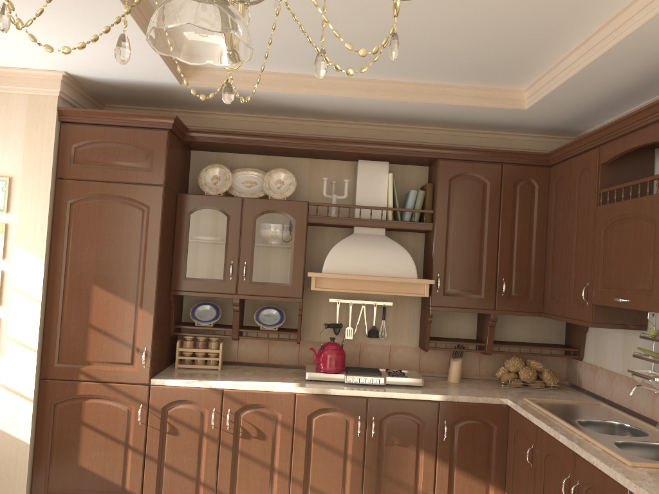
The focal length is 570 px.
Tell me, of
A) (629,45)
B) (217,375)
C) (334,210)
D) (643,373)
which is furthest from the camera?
(334,210)

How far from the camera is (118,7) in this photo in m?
2.28

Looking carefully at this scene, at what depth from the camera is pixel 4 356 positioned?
3110mm

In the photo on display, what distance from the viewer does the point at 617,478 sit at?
207cm

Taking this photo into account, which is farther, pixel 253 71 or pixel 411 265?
pixel 411 265

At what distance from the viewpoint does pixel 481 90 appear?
328 cm

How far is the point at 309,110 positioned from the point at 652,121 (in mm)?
1920

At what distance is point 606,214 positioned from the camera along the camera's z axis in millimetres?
2855

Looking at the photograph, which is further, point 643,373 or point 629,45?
point 643,373

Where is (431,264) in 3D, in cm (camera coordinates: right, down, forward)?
(64, 11, 358)

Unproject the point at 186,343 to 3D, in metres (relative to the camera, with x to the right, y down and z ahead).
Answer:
(-0.89, 0.60, 3.56)

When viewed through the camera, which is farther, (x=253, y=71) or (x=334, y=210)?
(x=334, y=210)

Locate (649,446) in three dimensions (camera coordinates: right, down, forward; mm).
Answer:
(1403, 873, 2501)

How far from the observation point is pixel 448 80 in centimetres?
320

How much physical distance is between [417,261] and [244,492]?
179 centimetres

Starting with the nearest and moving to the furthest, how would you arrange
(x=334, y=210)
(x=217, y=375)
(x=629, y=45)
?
(x=629, y=45) → (x=217, y=375) → (x=334, y=210)

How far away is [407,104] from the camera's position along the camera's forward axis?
3.35 m

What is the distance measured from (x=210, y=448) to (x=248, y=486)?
301 mm

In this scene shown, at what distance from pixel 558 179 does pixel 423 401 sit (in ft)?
5.14

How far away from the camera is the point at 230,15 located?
51cm

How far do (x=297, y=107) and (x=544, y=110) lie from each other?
4.83 feet

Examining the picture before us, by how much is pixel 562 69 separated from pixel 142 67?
2130mm

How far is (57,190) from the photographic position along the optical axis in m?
3.19
